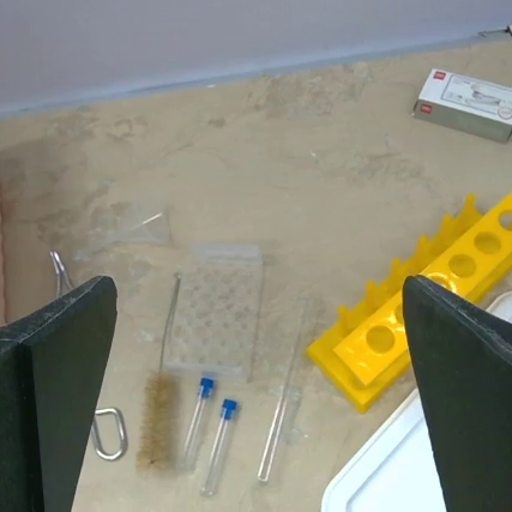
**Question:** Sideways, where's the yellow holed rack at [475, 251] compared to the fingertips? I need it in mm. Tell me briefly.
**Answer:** Best guess: 181 millimetres right.

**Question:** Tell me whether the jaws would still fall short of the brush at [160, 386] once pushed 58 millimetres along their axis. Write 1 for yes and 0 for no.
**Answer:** 1

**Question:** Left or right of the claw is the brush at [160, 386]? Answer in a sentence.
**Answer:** I'd say left.

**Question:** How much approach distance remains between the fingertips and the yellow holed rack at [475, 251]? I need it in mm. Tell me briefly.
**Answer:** Roughly 182 millimetres.

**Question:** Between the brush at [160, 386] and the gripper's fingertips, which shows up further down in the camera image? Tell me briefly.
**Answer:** The brush at [160, 386] is further down in the camera image.

